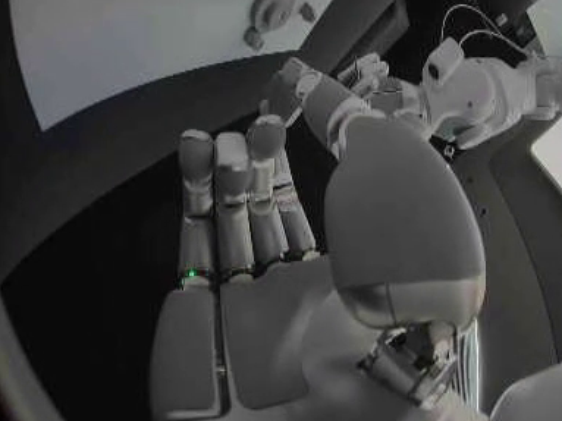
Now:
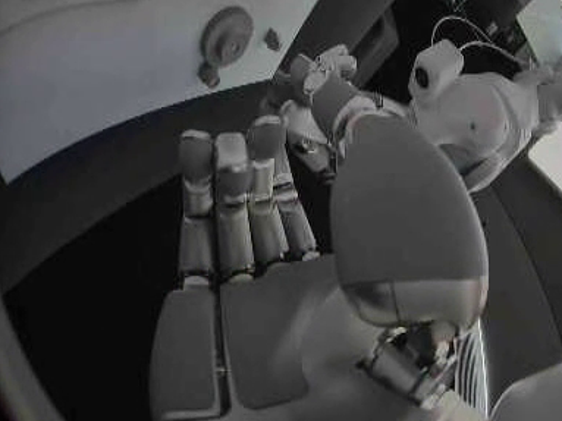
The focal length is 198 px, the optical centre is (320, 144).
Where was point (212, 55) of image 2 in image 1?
[260, 20]
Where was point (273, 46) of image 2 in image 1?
[308, 17]
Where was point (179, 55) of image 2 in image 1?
[232, 17]
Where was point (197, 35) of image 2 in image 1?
[249, 2]
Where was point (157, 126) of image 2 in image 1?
[198, 85]
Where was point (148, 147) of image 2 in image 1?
[187, 105]
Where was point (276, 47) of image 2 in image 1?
[311, 19]
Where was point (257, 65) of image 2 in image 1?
[293, 34]
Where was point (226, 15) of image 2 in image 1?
out of view
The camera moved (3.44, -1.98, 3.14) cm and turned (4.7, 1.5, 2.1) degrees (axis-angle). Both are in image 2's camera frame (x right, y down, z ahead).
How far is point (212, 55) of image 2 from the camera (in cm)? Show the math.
Same point in image 1: (260, 20)
Lens distortion: too large to triangulate
Depth by eye: about 17.8 cm
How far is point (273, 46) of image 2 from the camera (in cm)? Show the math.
Same point in image 1: (308, 17)
Lens distortion: too large to triangulate
Depth by eye: about 25.1 cm
